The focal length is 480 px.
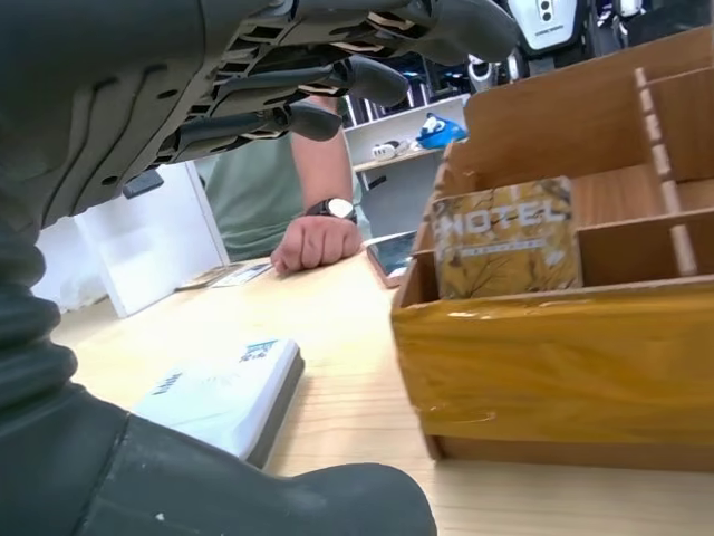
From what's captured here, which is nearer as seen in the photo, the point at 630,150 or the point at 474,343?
the point at 474,343

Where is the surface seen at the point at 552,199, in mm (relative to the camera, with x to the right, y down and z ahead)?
(69, -24, 165)

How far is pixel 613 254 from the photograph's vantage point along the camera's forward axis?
16.0 cm

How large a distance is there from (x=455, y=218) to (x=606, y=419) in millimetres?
88

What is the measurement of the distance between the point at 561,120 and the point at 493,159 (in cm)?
4.2

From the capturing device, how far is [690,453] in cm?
14.6

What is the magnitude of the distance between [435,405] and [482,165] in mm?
160

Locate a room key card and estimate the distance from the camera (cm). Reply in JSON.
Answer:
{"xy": [508, 235], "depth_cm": 17.3}

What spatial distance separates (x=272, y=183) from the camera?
0.95 m

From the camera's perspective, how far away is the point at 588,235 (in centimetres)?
16.1

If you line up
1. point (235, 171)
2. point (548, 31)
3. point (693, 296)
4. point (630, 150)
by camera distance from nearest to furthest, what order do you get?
1. point (693, 296)
2. point (630, 150)
3. point (235, 171)
4. point (548, 31)

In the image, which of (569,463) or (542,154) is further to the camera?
(542,154)

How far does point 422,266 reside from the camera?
0.19 meters

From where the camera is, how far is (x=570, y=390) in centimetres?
15.2

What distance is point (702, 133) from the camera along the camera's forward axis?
20.9cm

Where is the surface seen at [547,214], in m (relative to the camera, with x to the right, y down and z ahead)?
(0.068, -0.019, 0.166)

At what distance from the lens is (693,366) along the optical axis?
133mm
